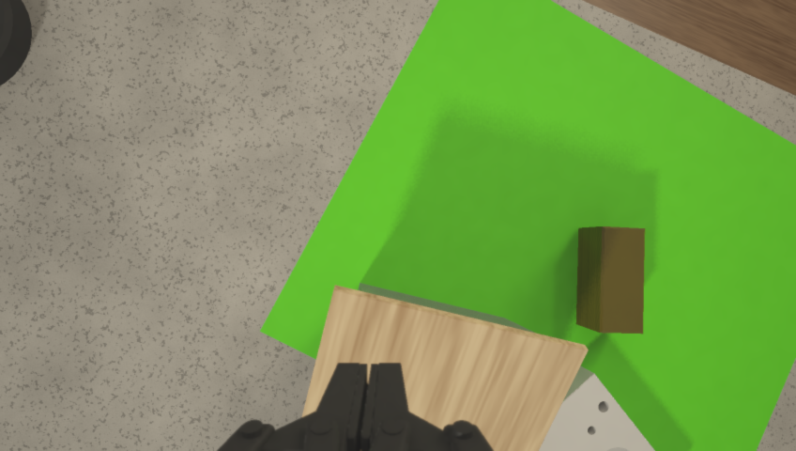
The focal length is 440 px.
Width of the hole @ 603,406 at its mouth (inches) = 0.3
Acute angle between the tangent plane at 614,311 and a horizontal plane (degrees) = 0
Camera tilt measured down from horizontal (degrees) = 84
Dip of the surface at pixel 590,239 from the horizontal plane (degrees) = 90
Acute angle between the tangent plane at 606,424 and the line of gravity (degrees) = 90
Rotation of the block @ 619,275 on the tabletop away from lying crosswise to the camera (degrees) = 88
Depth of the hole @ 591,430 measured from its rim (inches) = 0.3
